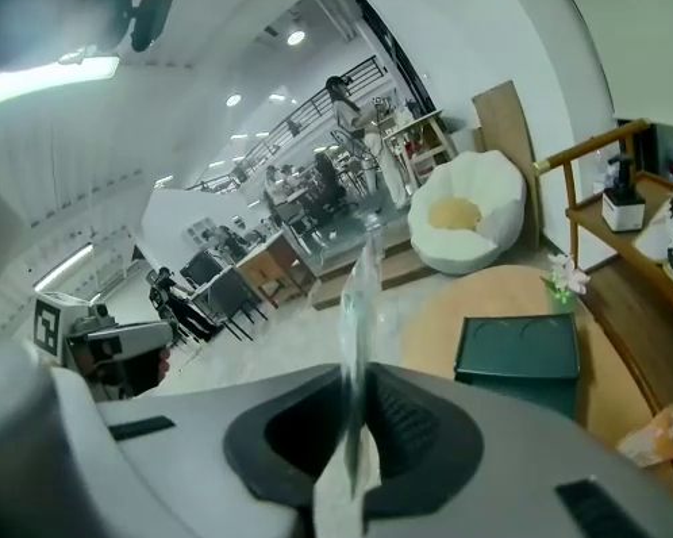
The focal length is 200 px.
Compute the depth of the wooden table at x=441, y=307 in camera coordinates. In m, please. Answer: Estimated at 0.601 m.
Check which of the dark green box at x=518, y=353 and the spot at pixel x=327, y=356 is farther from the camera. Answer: the spot at pixel x=327, y=356
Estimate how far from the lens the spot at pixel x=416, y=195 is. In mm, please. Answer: 1539 mm or so.
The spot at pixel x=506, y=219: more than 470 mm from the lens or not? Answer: Yep
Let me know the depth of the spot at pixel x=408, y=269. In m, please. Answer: Approximately 1.526 m.
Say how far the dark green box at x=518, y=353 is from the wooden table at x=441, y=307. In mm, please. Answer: Estimated: 311 mm.
